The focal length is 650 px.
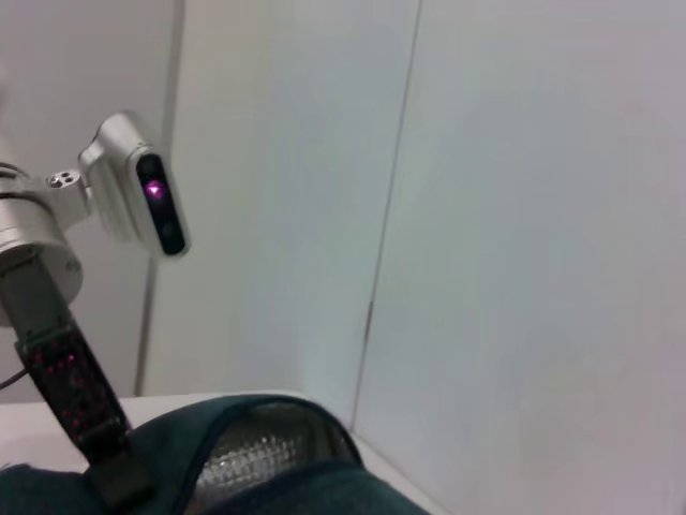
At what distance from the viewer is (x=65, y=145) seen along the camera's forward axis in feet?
4.206

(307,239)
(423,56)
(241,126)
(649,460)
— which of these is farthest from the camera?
(241,126)

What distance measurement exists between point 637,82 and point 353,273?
370mm

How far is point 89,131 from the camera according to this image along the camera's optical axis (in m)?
1.289

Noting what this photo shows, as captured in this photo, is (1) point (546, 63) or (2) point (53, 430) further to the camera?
(2) point (53, 430)

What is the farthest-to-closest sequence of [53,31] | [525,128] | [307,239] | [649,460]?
[53,31] → [307,239] → [525,128] → [649,460]

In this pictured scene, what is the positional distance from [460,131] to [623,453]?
0.304 meters

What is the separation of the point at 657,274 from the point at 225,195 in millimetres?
742

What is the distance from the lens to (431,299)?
630 mm

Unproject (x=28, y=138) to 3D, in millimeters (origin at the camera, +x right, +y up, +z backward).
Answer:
(-616, 232, -1256)

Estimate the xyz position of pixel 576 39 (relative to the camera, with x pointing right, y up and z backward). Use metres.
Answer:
(0.173, 0.169, -0.502)

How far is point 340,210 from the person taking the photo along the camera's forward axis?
2.505 ft

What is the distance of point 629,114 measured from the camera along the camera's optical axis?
465 mm

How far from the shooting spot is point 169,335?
127.5 cm

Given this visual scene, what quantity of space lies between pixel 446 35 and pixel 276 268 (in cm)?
40.4

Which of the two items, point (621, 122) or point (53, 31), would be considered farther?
point (53, 31)

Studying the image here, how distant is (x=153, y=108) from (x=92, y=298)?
0.426m

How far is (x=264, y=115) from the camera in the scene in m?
0.941

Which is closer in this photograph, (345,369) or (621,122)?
(621,122)

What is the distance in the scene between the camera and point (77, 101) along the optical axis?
1.269 meters

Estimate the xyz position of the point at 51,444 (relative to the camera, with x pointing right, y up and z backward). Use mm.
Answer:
(-314, -195, -691)

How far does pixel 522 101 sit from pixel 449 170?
0.097 m

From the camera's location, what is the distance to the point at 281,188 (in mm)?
889
